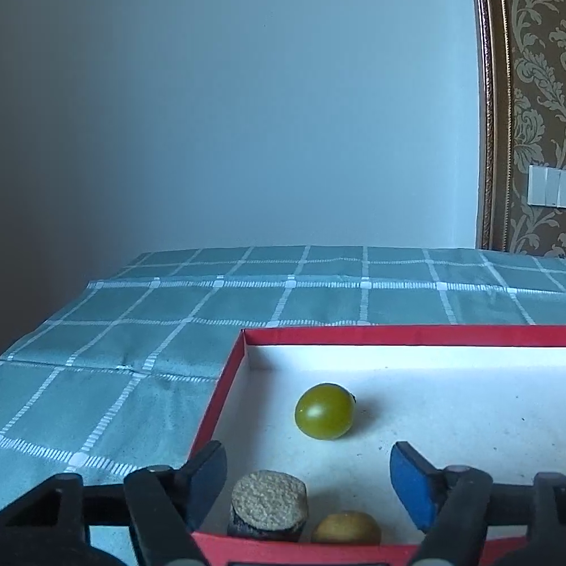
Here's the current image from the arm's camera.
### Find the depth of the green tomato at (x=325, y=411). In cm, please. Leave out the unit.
23.9

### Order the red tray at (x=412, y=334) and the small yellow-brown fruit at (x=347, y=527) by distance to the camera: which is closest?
small yellow-brown fruit

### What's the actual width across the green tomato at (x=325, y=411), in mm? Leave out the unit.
35

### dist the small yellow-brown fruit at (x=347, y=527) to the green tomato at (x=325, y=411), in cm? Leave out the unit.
8.4

